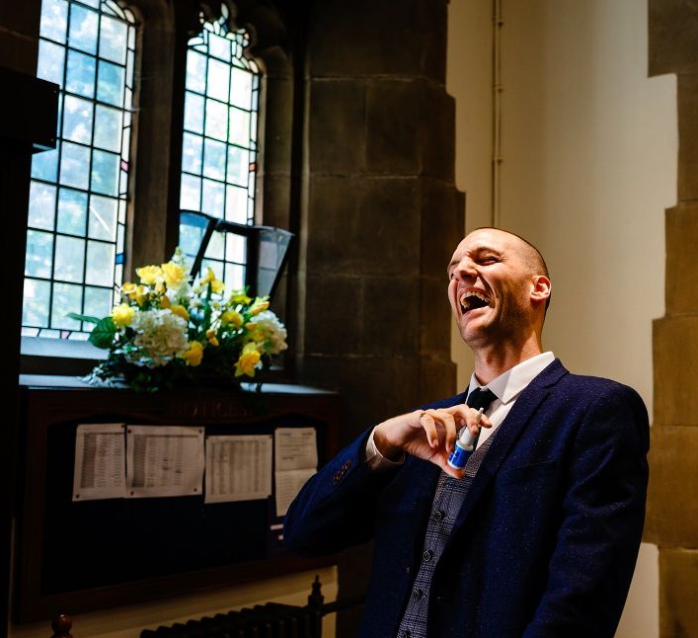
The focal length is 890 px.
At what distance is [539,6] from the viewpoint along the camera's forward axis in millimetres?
4345

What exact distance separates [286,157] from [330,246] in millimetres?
446

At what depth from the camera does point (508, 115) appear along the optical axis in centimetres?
435

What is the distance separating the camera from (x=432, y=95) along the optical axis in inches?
156

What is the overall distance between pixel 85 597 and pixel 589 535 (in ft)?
5.84

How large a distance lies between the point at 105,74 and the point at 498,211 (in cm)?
194

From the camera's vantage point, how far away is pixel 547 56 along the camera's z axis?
431cm

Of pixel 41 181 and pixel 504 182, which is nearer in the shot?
pixel 41 181

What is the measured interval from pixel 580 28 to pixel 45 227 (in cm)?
264

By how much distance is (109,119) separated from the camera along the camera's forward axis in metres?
3.37

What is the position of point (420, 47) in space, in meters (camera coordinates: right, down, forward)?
(0.32, -1.20, 3.94)

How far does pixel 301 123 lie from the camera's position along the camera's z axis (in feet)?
13.0

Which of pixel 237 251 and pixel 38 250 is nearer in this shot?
pixel 38 250

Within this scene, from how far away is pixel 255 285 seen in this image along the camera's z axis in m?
3.69

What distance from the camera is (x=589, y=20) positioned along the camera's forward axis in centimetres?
418

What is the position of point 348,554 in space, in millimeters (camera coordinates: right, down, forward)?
(-4, 988, 3730)

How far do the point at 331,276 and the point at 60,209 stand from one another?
3.91 feet

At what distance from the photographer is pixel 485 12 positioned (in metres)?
4.36

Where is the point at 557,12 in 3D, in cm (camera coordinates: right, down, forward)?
(101, -148, 430)

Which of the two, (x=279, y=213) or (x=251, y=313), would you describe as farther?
(x=279, y=213)

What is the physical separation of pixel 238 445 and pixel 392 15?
2.04 metres
